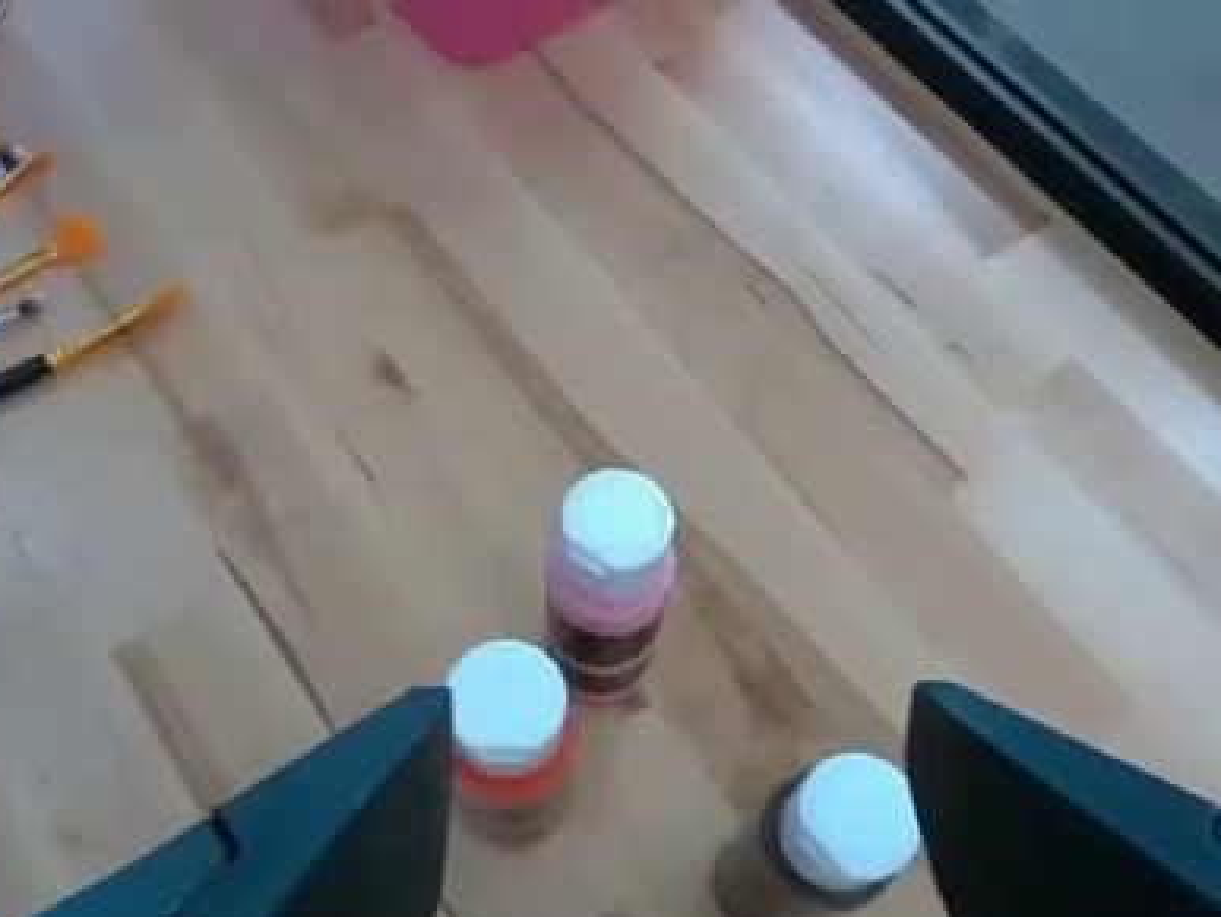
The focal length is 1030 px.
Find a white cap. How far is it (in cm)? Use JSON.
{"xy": [849, 811], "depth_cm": 21.7}
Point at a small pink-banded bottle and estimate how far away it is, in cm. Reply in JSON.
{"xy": [608, 567], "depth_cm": 23.9}
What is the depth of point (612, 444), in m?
0.368
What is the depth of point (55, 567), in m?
0.335
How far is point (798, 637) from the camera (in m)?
0.340
